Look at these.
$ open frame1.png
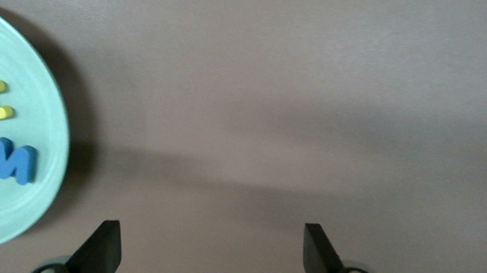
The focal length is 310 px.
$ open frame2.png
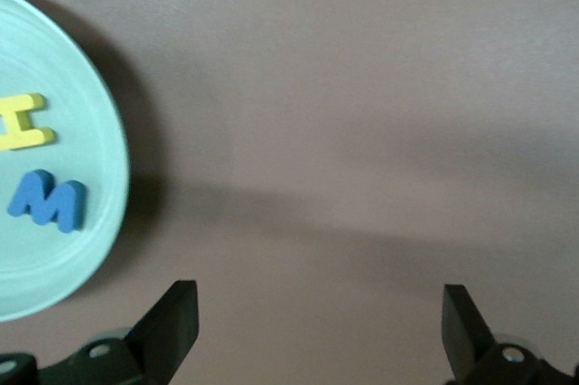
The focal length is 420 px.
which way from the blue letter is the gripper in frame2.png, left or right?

right

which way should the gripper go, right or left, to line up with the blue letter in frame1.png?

left

